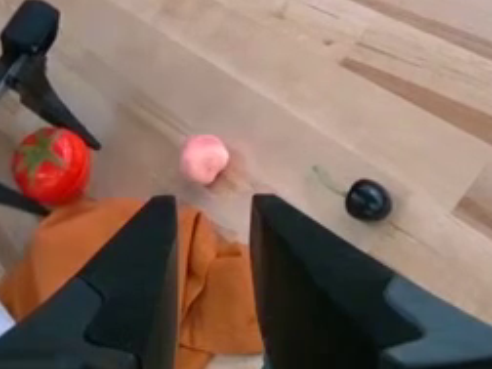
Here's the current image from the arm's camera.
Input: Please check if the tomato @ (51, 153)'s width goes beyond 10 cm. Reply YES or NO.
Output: NO
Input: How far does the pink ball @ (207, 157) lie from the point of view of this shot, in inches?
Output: 16.4
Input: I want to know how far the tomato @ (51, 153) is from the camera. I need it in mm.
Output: 434
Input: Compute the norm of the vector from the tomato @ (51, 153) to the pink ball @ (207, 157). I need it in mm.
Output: 107
